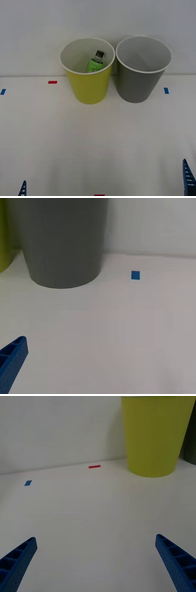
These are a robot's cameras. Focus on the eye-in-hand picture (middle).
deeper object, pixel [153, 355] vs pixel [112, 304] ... pixel [112, 304]
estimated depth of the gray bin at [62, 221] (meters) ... 0.386
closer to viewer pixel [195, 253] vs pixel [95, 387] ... pixel [95, 387]
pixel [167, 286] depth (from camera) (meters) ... 0.488
